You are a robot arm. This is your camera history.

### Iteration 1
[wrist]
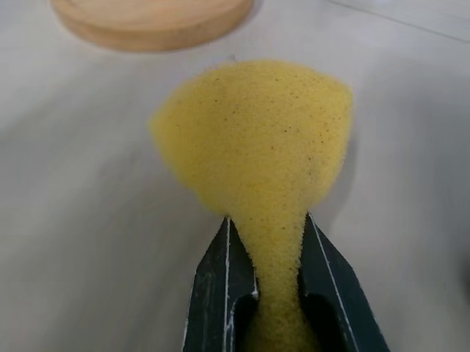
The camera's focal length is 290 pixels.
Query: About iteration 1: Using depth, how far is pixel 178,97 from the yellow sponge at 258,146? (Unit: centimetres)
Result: Around 4.1 centimetres.
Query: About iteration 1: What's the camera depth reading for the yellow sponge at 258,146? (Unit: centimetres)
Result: 8.3 centimetres.

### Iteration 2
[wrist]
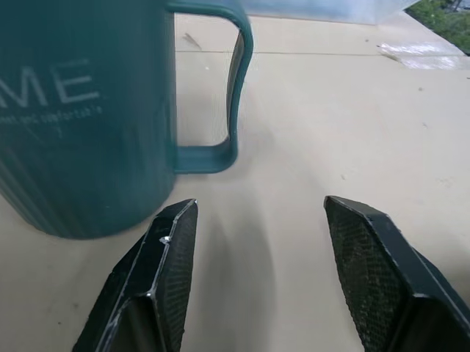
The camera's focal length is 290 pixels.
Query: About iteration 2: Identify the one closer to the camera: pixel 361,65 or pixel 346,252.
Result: Pixel 346,252 is nearer.
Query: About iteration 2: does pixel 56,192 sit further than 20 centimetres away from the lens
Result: Nope.
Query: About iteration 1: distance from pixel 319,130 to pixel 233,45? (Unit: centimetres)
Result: I'd say 9.6 centimetres.
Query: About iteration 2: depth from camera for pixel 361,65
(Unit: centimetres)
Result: 26.7 centimetres.
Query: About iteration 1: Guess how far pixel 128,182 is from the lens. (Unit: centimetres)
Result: I'd say 10.7 centimetres.
